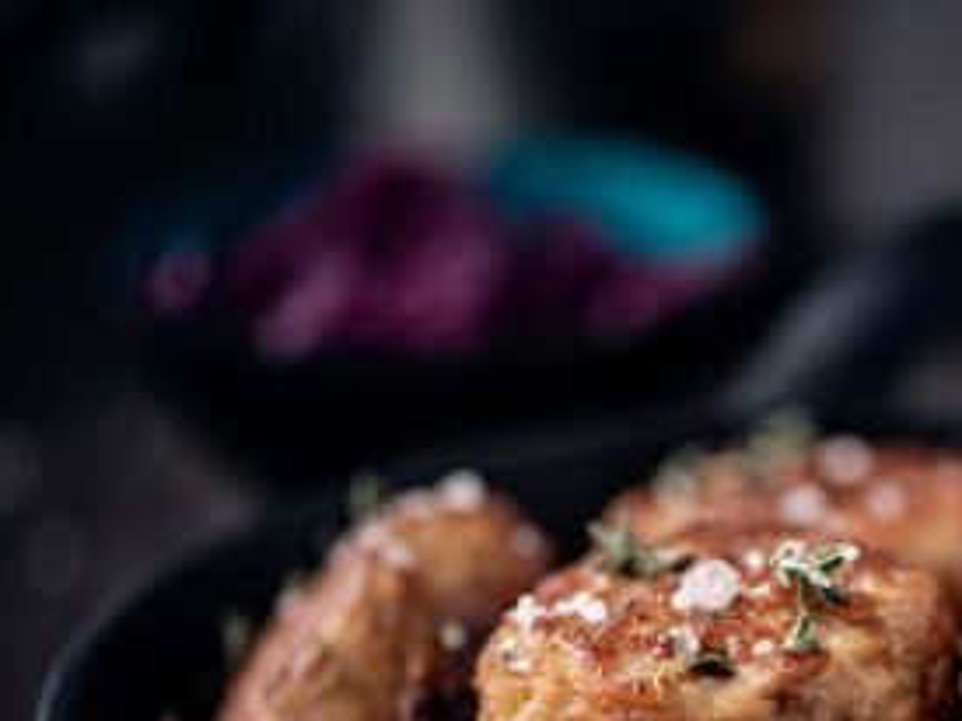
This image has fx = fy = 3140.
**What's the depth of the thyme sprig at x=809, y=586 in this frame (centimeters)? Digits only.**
35.7

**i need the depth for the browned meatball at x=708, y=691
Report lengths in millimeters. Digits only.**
342

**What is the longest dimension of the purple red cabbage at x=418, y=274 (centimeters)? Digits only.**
10.6

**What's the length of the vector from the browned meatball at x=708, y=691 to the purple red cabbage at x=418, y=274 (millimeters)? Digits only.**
261

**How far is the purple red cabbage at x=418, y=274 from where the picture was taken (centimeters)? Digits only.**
58.6

